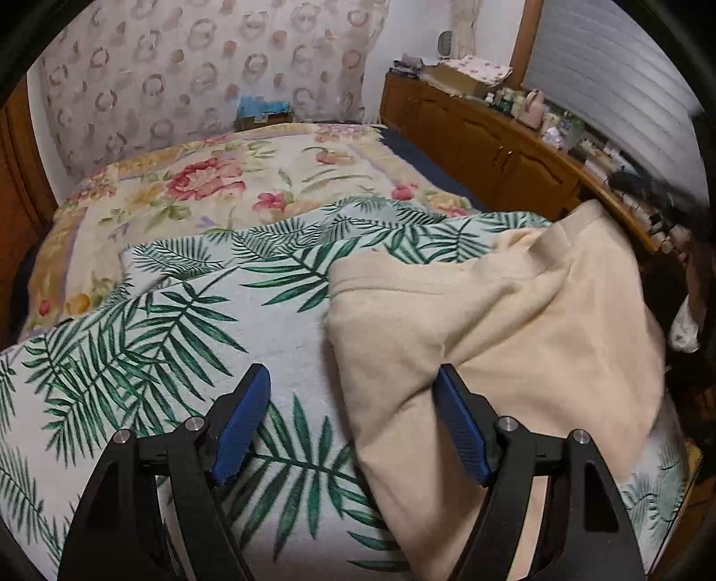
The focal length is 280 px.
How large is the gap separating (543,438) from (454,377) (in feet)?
0.141

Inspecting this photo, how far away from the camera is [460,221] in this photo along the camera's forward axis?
0.731 feet

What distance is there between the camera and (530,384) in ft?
0.361

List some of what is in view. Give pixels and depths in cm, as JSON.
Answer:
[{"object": "palm-leaf cloth", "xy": [179, 322], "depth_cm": 13.3}, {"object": "beige garment", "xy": [514, 340], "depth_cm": 12.6}, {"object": "wooden sideboard", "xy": [492, 152], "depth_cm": 108.2}, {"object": "floral bedspread", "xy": [215, 179], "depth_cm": 70.3}]

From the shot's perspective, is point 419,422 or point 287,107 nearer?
point 419,422

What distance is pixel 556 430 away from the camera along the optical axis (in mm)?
96

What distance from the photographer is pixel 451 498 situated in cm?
8.3

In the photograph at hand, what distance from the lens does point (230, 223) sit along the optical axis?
580 millimetres

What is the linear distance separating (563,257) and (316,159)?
0.858 meters

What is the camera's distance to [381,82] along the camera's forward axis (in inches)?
59.06

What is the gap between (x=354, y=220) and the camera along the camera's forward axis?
17.12 inches

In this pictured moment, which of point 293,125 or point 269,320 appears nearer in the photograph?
point 269,320

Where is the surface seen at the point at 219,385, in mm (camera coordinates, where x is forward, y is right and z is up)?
(117, -62, -40)

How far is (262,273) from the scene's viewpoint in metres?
0.159

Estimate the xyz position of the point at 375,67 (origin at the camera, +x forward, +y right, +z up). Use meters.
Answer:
(1.387, 0.169, 1.604)

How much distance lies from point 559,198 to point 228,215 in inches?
48.18

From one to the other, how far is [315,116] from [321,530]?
1977 mm

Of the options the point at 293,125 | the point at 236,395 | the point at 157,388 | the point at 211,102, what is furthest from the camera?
the point at 211,102
